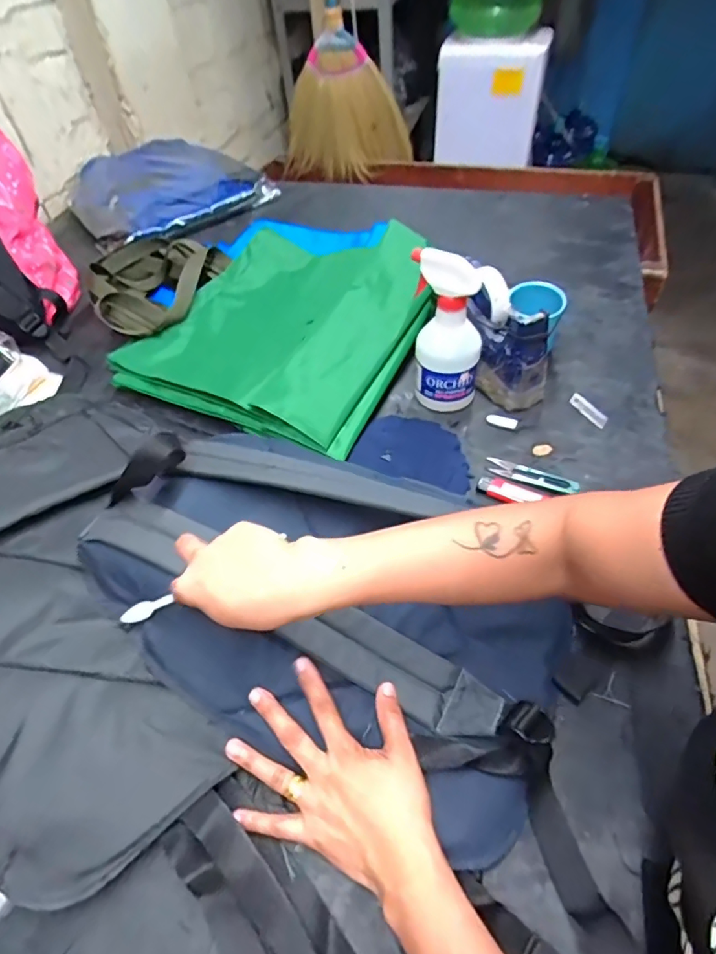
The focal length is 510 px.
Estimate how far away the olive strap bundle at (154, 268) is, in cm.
81.2
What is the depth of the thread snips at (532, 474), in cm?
58.0
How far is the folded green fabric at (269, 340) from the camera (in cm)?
73.0
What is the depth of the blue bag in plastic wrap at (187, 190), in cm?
112.1
